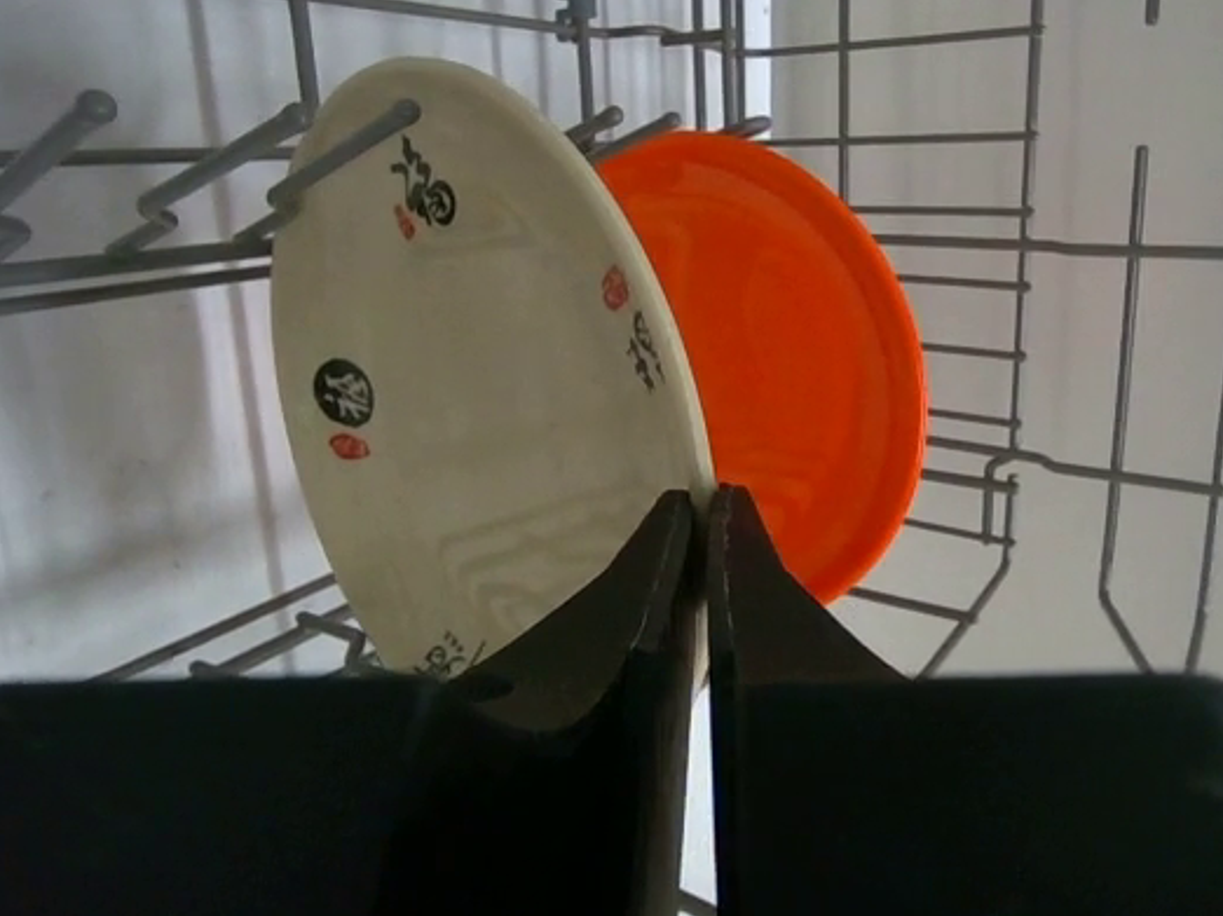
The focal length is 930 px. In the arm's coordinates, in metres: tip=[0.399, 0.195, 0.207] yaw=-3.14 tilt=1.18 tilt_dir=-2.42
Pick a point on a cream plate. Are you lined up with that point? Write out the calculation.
Cream plate: pixel (488, 394)
Spot straight below the gripper: (577, 487)
Gap right in the picture ≈ 0.005 m, after correcting for the viewing angle (in raw pixels, the point is left of the landing spot)
Gap up in the picture ≈ 0.013 m
Picture right, in the arm's axes = (cos(yaw), sin(yaw)) = (cos(-3.14), sin(-3.14)) = (-1.000, -0.002)
Picture up, in the arm's axes = (-sin(yaw), cos(yaw)) = (0.002, -1.000)
Move = gap right × picture right + gap up × picture up = 0.005 × (-1.000, -0.002) + 0.013 × (0.002, -1.000) = (-0.005, -0.013) m
Goal = tip + move = (0.399, 0.195) + (-0.005, -0.013) = (0.394, 0.182) m
Distance to move = √((-0.005)² + (-0.013)²) = 0.014 m
Lined up (within 0.02 m)? 0.014 < 0.02, so yes
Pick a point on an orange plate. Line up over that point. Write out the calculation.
Orange plate: pixel (786, 296)
Spot straight below the gripper: (577, 487)
Gap right in the picture ≈ 0.112 m
Gap up in the picture ≈ 0.021 m
Picture right, in the arm's axes = (cos(yaw), sin(yaw)) = (cos(-3.14), sin(-3.14)) = (-1.000, -0.002)
Picture up, in the arm's axes = (-sin(yaw), cos(yaw)) = (0.002, -1.000)
Move = gap right × picture right + gap up × picture up = 0.112 × (-1.000, -0.002) + 0.021 × (0.002, -1.000) = (-0.112, -0.021) m
Goal = tip + move = (0.399, 0.195) + (-0.112, -0.021) = (0.287, 0.174) m
Distance to move = √((-0.112)² + (-0.021)²) = 0.114 m
Already lined up (within 0.02 m)? 0.114 ≥ 0.02, so no
